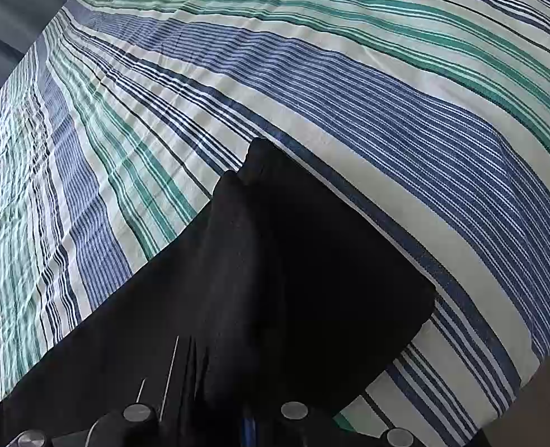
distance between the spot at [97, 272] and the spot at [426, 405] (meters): 0.250
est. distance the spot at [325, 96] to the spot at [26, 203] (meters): 0.467
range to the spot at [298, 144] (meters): 0.201
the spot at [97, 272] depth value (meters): 0.250
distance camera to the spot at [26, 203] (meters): 0.424
